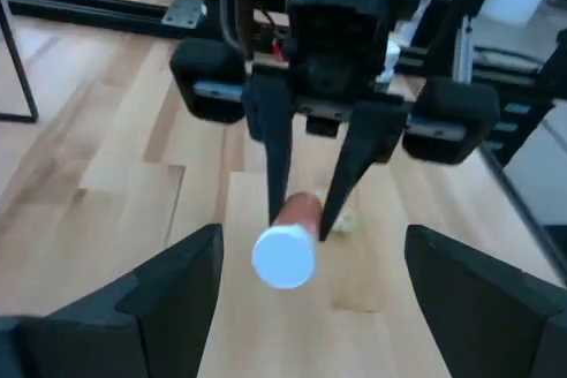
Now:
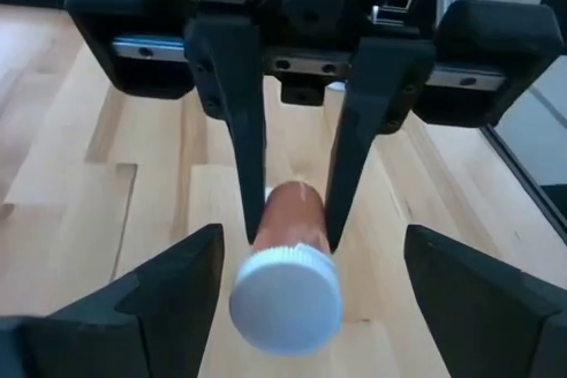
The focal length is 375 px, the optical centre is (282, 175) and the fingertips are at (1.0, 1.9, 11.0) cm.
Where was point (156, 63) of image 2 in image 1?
[220, 101]
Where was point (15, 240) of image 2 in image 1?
[86, 217]
